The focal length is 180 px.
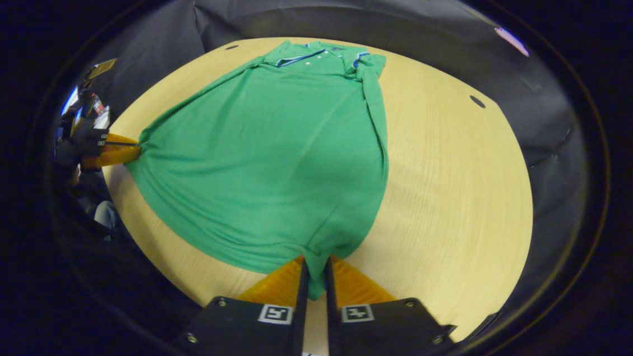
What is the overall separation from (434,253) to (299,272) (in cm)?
13.2

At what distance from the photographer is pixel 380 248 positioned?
14.3 cm

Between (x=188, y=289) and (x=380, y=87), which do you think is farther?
(x=380, y=87)

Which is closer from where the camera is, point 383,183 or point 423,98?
point 383,183

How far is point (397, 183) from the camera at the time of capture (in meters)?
0.17

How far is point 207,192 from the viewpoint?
16.4cm

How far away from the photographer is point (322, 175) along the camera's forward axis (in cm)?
17.5

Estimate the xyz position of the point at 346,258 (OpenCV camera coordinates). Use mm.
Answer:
(26, 79, 141)

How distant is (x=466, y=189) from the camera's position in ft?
0.55

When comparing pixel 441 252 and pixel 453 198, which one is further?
pixel 453 198

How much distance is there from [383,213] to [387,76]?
1.008 feet

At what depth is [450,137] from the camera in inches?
8.13

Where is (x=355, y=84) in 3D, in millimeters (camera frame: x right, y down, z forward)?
(65, -179, 260)

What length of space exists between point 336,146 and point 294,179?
62 millimetres

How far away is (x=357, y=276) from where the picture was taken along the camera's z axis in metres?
0.10

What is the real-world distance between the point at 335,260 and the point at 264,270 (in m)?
0.06

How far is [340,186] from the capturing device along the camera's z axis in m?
0.17

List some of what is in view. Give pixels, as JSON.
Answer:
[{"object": "booth wall", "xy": [515, 89]}]
